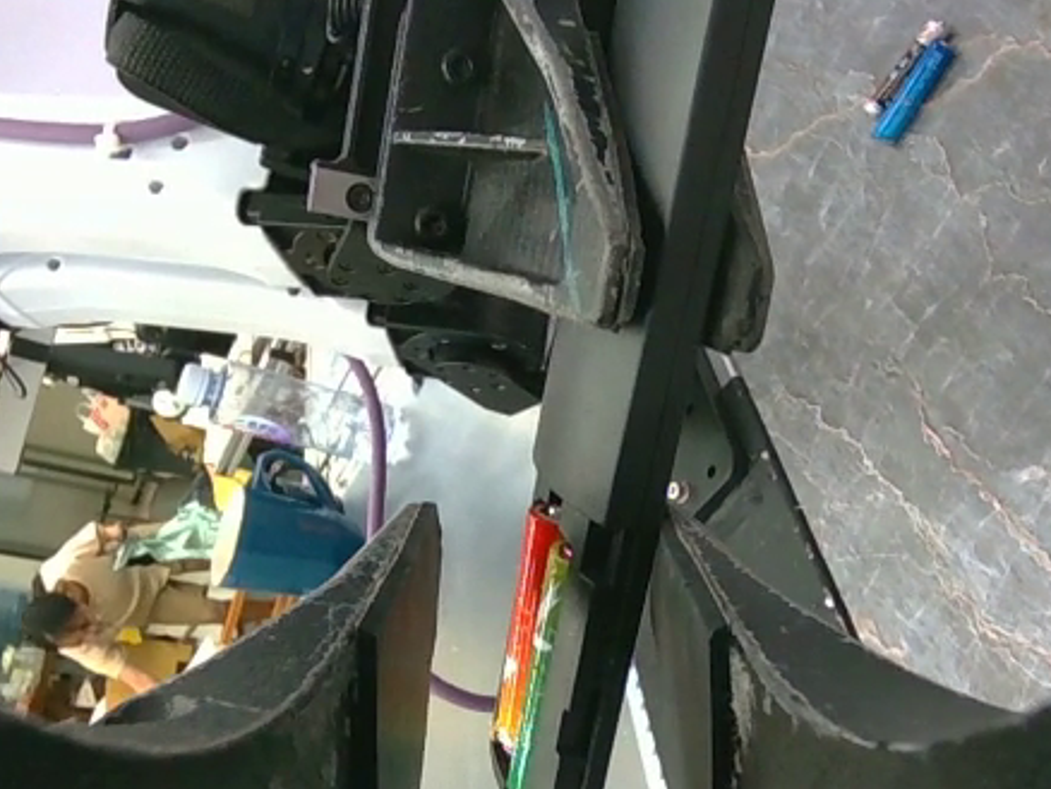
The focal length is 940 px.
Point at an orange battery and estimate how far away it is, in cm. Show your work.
Pixel: (541, 535)
Edges: (508, 749), (546, 507)
Span in the image = √((546 - 508)² + (749 - 507)²) = 245 px
Physical span ≈ 4.2 cm
Distance = focal length × physical span / span in the image = 940 × 4.2 / 245 = 16.1 cm
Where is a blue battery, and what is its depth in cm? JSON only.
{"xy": [934, 58], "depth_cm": 37.1}
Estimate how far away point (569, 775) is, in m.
0.139
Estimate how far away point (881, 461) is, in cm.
35.1
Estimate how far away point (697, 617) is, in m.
0.098
